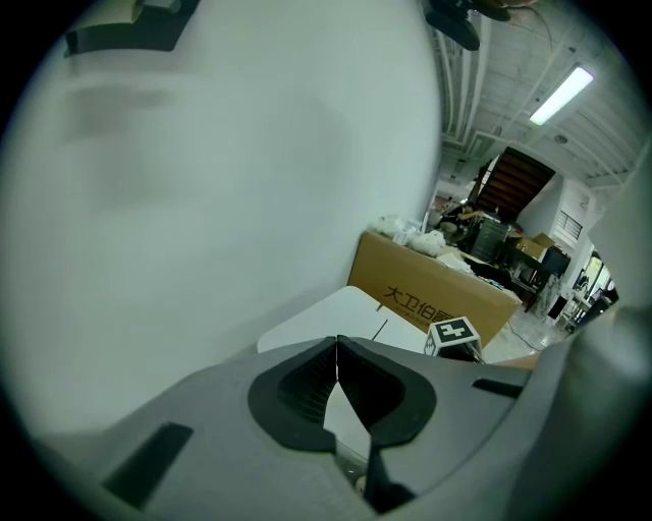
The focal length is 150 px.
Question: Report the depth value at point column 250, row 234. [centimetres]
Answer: 30.7 cm

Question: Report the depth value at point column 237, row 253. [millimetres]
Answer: 302 mm

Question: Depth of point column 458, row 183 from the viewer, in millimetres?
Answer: 3311 mm

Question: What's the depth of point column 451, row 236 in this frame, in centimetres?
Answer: 294.5 cm

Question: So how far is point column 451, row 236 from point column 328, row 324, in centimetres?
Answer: 383.1 cm

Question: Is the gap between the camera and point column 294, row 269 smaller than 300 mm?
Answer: no

